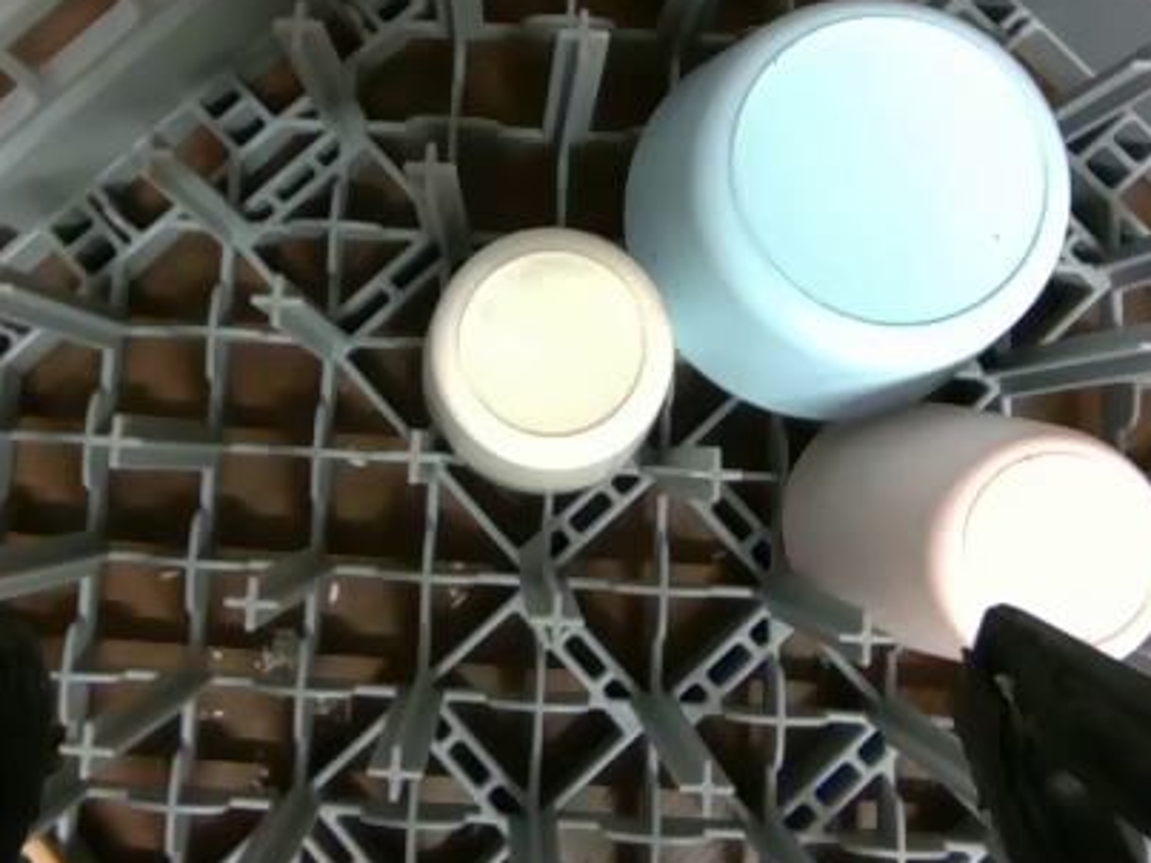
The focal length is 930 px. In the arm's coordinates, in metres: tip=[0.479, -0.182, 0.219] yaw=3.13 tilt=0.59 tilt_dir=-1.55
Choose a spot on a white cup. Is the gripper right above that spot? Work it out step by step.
White cup: at (963, 512)
Spot straight below the gripper: (506, 566)
Gap right in the picture ≈ 0.110 m
Gap up in the picture ≈ 0.018 m
Picture right, in the arm's axes = (cos(yaw), sin(yaw)) = (cos(3.13), sin(3.13)) = (-1.000, 0.012)
Picture up, in the arm's axes = (-sin(yaw), cos(yaw)) = (-0.012, -1.000)
Move = gap right × picture right + gap up × picture up = 0.110 × (-1.000, 0.012) + 0.018 × (-0.012, -1.000) = (-0.110, -0.017) m
Goal = tip + move = (0.479, -0.182) + (-0.110, -0.017) = (0.369, -0.199) m
Distance to move = √((-0.110)² + (-0.017)²) = 0.111 m
Lined up (within 0.02 m)? 0.111 ≥ 0.02, so no
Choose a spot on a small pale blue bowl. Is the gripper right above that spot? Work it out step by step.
Small pale blue bowl: at (849, 164)
Spot straight below the gripper: (506, 566)
Gap right in the picture ≈ 0.087 m
Gap up in the picture ≈ 0.104 m
Picture right, in the arm's axes = (cos(yaw), sin(yaw)) = (cos(3.13), sin(3.13)) = (-1.000, 0.012)
Picture up, in the arm's axes = (-sin(yaw), cos(yaw)) = (-0.012, -1.000)
Move = gap right × picture right + gap up × picture up = 0.087 × (-1.000, 0.012) + 0.104 × (-0.012, -1.000) = (-0.088, -0.103) m
Goal = tip + move = (0.479, -0.182) + (-0.088, -0.103) = (0.391, -0.285) m
Distance to move = √((-0.088)² + (-0.103)²) = 0.135 m
Lined up (within 0.02 m)? 0.135 ≥ 0.02, so no
